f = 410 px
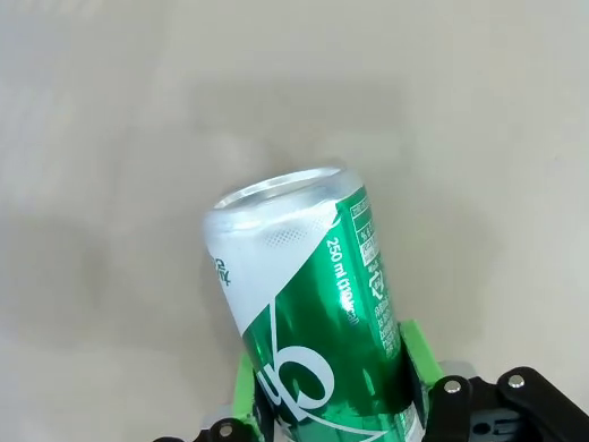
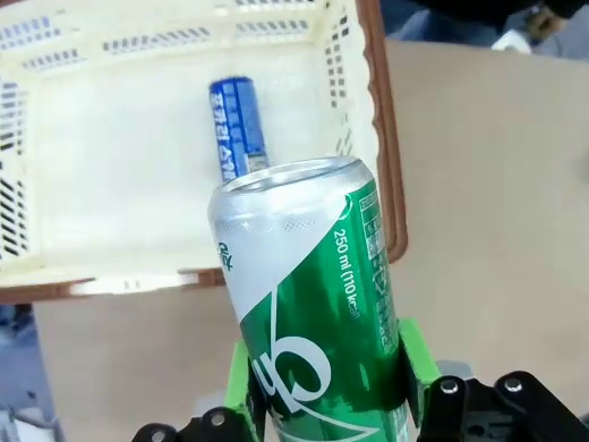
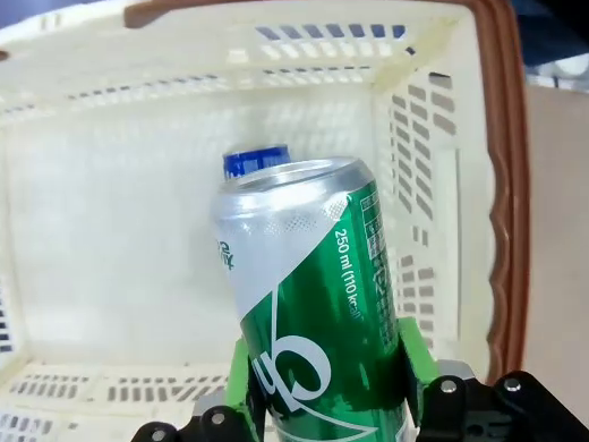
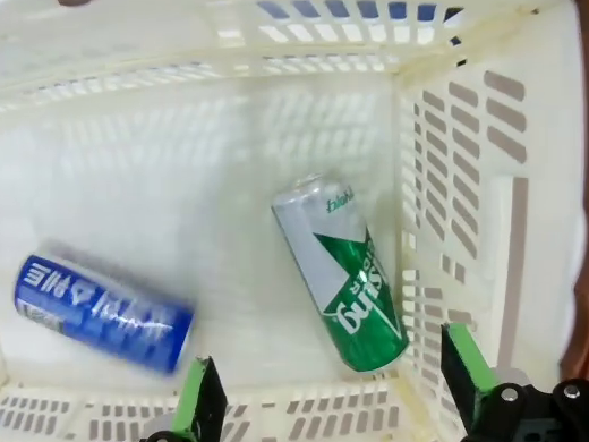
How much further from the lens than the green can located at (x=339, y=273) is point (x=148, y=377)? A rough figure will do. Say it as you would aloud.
Six centimetres.
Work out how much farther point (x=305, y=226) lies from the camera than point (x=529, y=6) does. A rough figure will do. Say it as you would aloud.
Fourteen centimetres.
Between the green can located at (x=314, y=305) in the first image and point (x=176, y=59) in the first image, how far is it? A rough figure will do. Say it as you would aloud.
Ten centimetres.
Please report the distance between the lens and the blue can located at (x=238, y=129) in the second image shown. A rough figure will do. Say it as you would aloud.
Forty-two centimetres.
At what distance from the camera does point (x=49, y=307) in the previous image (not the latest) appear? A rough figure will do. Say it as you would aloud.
Thirty-four centimetres.
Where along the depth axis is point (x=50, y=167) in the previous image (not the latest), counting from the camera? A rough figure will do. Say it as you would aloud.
Thirty-two centimetres.
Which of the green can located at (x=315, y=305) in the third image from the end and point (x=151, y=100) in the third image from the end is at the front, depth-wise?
The green can located at (x=315, y=305) in the third image from the end.
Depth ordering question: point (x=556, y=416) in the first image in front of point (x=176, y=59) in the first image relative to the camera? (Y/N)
Y.
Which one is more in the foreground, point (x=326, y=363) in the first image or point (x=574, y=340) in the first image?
Point (x=326, y=363) in the first image.
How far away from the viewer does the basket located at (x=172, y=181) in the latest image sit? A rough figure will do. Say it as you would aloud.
Twenty-seven centimetres.
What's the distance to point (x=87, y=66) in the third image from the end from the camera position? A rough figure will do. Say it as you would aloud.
Forty-three centimetres.
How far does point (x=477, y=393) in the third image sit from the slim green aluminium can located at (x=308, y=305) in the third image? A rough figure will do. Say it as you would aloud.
Five centimetres.
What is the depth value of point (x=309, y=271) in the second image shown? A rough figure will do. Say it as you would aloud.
Ten centimetres.
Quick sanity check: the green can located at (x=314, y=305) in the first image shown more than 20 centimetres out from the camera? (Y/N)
N.
